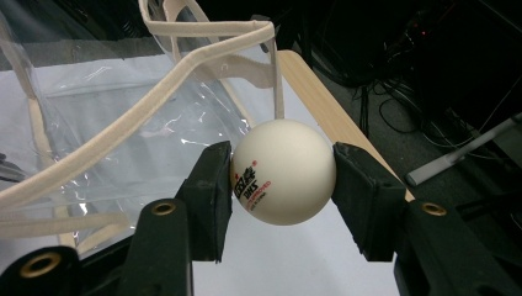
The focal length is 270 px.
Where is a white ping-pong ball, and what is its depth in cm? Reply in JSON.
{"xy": [283, 162], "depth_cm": 8.3}
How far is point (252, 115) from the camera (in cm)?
40.4
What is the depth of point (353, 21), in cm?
132.9
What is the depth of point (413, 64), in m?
1.72
